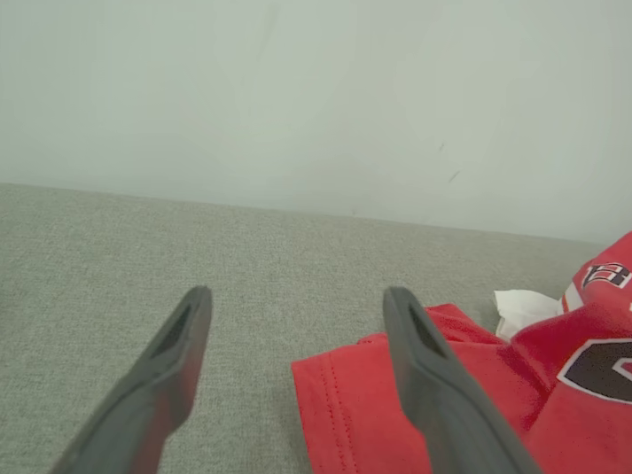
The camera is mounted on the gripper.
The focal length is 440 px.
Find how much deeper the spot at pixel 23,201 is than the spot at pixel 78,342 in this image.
Approximately 109 millimetres.
